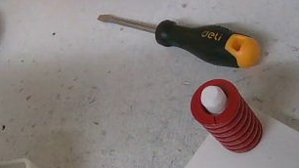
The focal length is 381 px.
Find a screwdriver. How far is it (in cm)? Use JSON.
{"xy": [207, 40], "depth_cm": 29.6}
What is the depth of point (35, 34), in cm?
47.2
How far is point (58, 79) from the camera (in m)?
0.410
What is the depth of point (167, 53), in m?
0.350
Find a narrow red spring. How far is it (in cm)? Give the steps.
Location: (225, 116)
Opposite edges: (210, 133), (244, 100)
Size in pixels = √((244 − 210)² + (133 − 100)²) = 47 px
Real size ≈ 2.8 cm
Depth = focal length × real size ÷ size in pixels = 381 × 2.8 ÷ 47 = 22.7 cm
